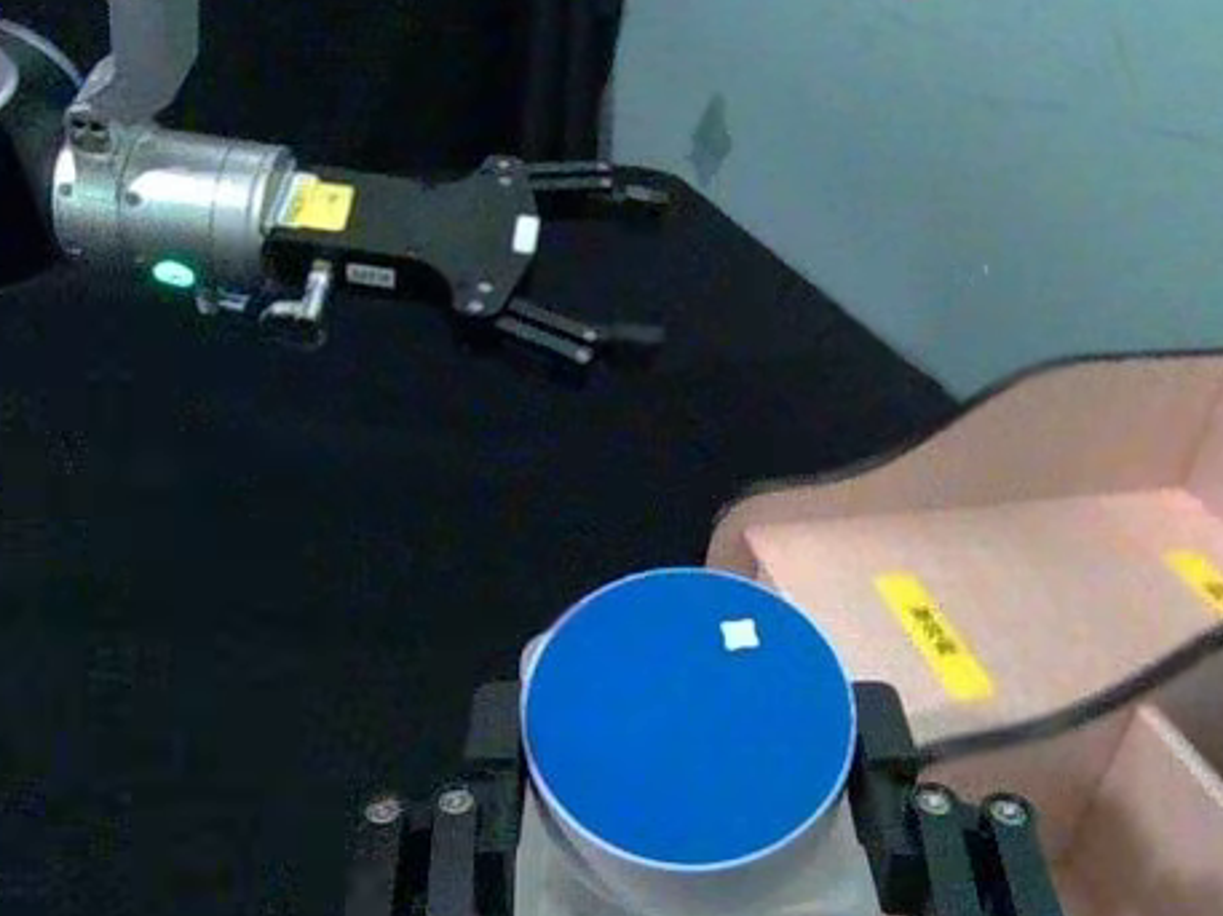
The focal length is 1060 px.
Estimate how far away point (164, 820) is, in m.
0.322
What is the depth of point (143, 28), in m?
0.326
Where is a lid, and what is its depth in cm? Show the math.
Position in the image: (689, 703)
Edge pixels: (523, 719), (855, 719)
Span in pixels = 855 − 523 = 332 px
True span ≈ 4.5 cm
Distance from the camera = focal length × true span / span in pixels = 1060 × 4.5 / 332 = 14.4 cm
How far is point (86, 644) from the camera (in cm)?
38.1
